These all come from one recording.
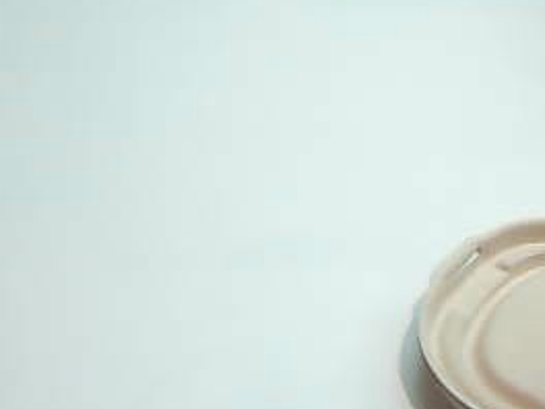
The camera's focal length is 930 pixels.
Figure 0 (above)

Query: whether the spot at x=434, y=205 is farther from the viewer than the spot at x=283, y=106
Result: Nope
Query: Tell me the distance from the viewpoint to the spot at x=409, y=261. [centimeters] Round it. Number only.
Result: 37
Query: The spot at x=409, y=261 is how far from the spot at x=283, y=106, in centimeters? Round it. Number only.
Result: 14
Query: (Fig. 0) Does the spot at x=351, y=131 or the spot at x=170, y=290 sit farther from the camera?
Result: spot at x=351, y=131
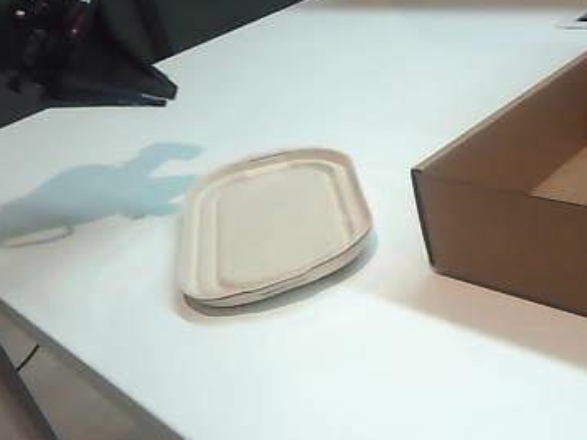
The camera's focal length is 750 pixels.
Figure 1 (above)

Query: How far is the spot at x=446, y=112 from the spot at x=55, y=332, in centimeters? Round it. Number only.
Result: 34
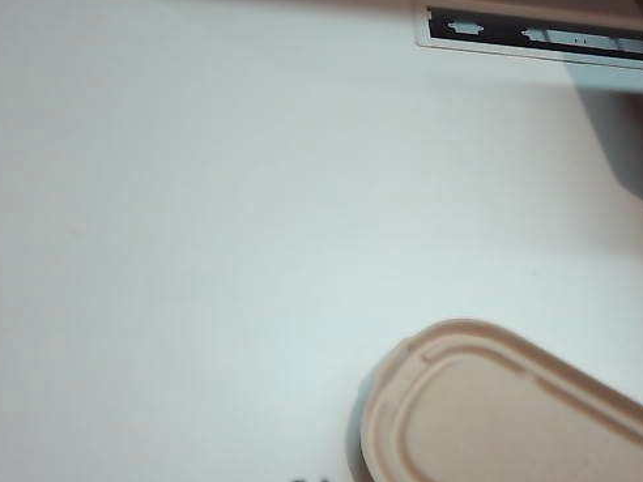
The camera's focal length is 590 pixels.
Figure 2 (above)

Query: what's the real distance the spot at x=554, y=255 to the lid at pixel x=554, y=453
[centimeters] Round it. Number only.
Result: 14
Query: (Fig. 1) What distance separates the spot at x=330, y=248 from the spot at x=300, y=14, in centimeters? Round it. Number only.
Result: 70
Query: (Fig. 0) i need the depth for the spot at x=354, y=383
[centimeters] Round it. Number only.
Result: 32
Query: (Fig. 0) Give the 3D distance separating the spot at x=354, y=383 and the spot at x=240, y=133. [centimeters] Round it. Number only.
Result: 17
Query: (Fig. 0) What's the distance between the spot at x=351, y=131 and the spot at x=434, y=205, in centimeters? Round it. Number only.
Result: 7
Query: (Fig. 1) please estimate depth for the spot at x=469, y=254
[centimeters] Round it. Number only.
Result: 37
